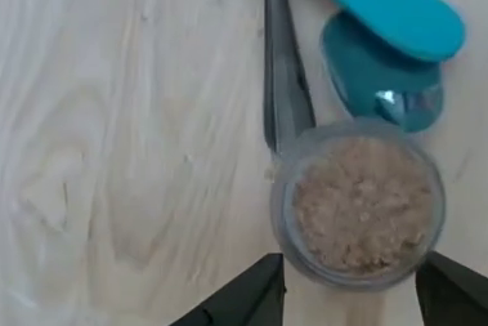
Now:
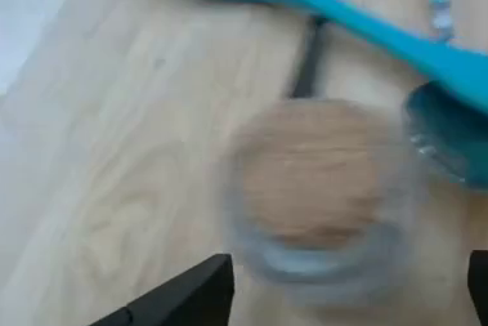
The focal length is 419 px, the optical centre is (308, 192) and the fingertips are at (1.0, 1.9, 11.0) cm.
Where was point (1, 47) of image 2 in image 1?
out of view
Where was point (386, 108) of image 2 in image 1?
[308, 43]
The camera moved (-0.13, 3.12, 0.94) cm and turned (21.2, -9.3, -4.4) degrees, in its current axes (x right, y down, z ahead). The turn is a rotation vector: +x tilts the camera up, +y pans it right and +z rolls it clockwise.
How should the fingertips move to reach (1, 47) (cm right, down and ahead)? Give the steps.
Match in image 1: out of view, so can't triangulate
Depth ≈ 18.0 cm
Right of the camera ≈ -13.4 cm
Down from the camera ≈ -6.3 cm
From the fingertips = (right, down, depth) − fingertips = (-13.4, -6.3, 18.0) − (1.0, 1.9, 11.0) = (-14.4, -8.2, 7.0) cm
Between the fingers? no
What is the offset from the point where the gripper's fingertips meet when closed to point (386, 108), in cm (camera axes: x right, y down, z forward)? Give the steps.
Match in image 1: (308, 43)
Lens distortion: small
Without the rotation = (308, 43) rotated by (-21.2, 9.3, 4.4) degrees = (380, 206)
Shift in y = 206 − 108 = 98 px
Pixels from centre = 206 − 192 = 14 px
Depth = (focal length × move down − pixels from centre × move ahead) / shift = (419 × 3.12 − 14 × 0.94) / 98 = (1307.28 − 13.16) / 98 = 1294.12 / 98 = 13.2 cm
Right of the camera = (x − centre x) × depth / focal length = (386 − 308) × 13.2 / 419 = 2.5 cm
Down from the camera = (y − centre y) × depth / focal length = (108 − 192) × 13.2 / 419 = -2.6 cm
From the fingertips = (right, down, depth) − fingertips = (2.5, -2.6, 13.2) − (1.0, 1.9, 11.0) = (1.5, -4.5, 2.2) cm
Between the fingers? no
